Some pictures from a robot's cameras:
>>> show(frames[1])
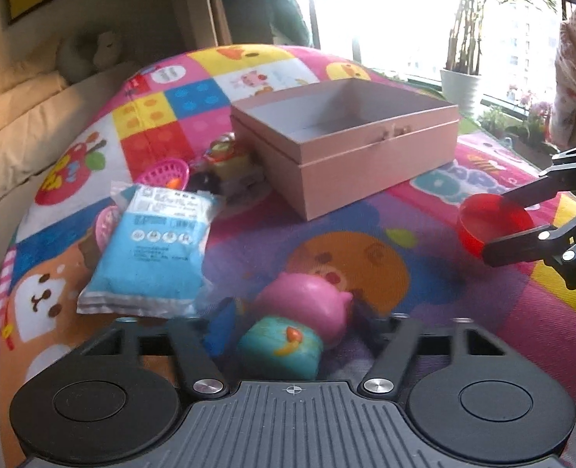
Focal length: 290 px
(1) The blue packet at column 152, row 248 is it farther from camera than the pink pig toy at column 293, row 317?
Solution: Yes
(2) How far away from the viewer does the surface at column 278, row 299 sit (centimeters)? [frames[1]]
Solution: 12.9 cm
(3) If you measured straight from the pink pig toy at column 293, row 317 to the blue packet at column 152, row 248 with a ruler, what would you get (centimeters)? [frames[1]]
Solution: 9.9 cm
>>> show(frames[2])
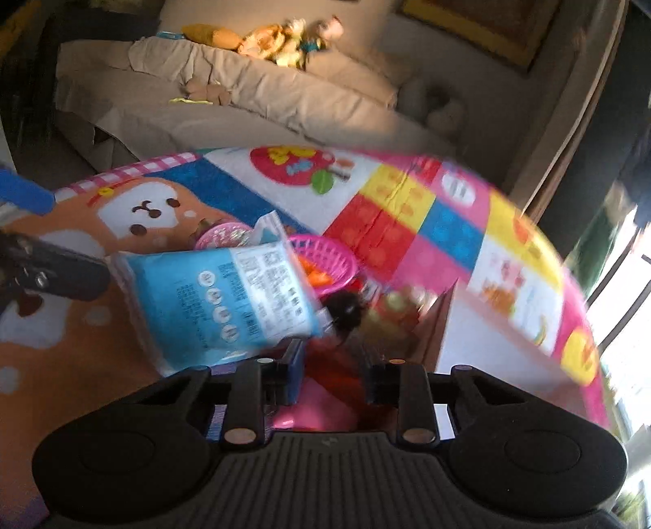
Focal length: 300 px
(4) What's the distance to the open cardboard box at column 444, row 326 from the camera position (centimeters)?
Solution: 19.2 cm
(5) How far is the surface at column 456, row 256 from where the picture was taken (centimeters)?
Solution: 40.5 cm
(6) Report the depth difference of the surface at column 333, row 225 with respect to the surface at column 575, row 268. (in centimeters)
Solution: -73.5 cm
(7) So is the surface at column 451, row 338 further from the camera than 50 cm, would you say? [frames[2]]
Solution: No
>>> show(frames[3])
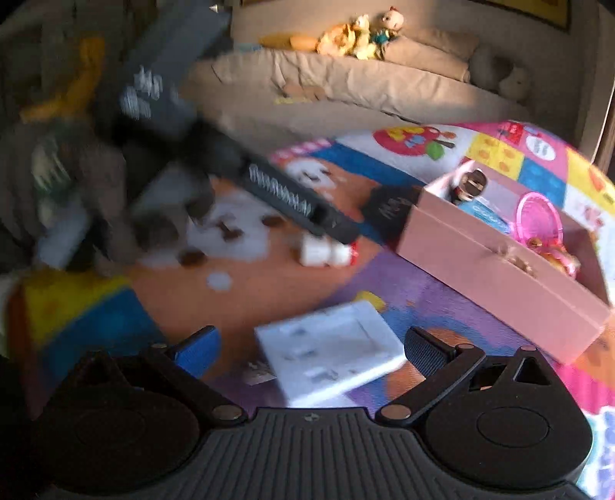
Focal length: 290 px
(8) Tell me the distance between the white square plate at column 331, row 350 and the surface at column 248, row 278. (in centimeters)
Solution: 9.5 cm
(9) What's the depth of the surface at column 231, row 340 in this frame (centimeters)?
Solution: 17.2 cm
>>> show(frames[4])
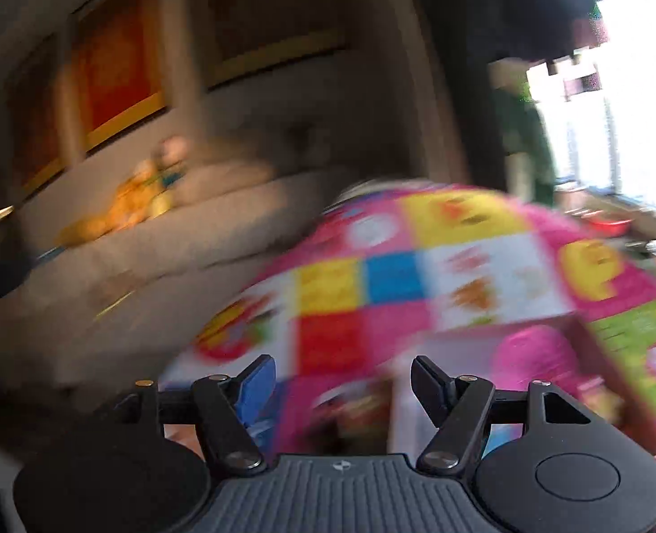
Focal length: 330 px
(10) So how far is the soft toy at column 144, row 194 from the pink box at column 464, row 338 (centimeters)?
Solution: 170.6 cm
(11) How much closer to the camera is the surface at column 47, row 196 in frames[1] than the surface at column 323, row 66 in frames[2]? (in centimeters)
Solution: 83.2 cm
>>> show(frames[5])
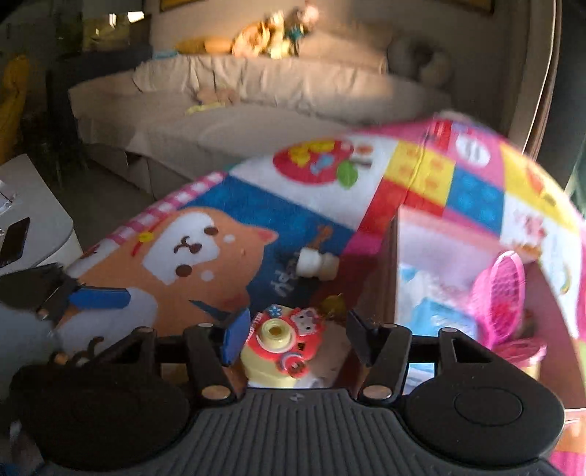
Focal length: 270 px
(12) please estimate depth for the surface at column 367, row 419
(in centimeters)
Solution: 4.9 cm
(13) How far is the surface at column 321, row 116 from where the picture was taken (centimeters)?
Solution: 117.3 cm
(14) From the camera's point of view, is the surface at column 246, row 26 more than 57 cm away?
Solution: Yes
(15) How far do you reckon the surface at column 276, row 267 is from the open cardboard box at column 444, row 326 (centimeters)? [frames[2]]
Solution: 11.5 cm
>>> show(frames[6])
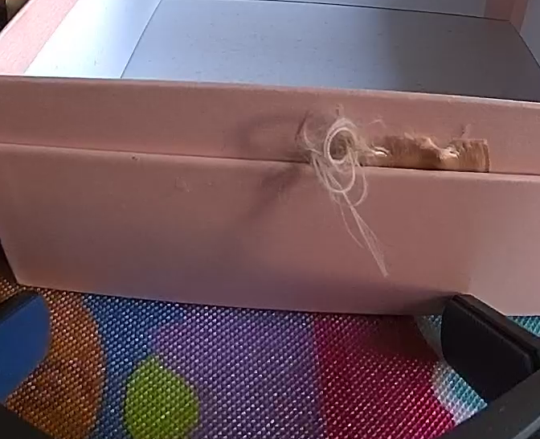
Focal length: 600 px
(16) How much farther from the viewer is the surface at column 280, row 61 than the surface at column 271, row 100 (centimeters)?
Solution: 14.5 cm
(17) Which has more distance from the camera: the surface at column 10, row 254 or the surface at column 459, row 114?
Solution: The surface at column 10, row 254
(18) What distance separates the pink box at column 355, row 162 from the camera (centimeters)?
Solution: 11.0 cm
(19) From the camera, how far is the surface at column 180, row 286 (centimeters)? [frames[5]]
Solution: 23.2 cm
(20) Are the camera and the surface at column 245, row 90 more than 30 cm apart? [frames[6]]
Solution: No
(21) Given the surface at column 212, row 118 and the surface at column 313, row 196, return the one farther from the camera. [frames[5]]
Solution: The surface at column 212, row 118
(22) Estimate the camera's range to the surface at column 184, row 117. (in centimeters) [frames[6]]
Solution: 11.0 cm
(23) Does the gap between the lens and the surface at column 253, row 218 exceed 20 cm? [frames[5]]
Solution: Yes
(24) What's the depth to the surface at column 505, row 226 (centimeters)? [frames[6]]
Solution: 12.2 cm
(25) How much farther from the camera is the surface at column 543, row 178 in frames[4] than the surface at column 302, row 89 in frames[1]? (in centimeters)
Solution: 89.1 cm
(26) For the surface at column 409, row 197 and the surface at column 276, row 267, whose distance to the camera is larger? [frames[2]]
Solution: The surface at column 409, row 197
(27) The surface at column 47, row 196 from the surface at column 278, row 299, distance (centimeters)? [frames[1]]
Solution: 39.7 cm
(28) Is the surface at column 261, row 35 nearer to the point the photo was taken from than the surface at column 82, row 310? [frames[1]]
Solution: No
